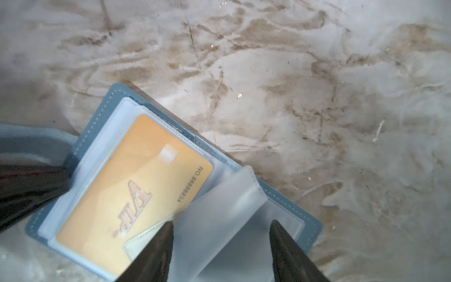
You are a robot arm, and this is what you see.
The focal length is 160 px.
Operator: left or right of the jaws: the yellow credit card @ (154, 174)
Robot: left
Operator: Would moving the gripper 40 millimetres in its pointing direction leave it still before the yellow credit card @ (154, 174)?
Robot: no
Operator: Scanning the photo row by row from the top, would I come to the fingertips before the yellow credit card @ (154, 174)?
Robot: no
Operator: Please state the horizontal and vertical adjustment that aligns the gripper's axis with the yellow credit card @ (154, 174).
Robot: left by 43 millimetres, then up by 26 millimetres
